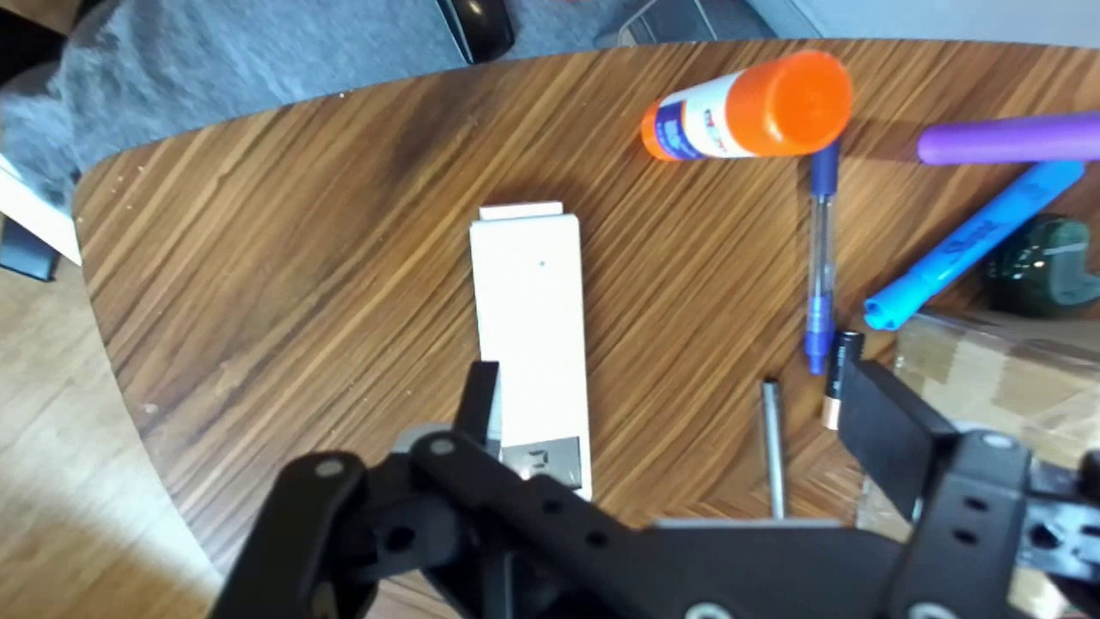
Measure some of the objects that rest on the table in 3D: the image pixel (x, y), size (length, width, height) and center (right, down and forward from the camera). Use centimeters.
orange glue stick: [797, 103]; [2.8, 2.6, 10.3]; [5.8, -6.6, 22.0] cm

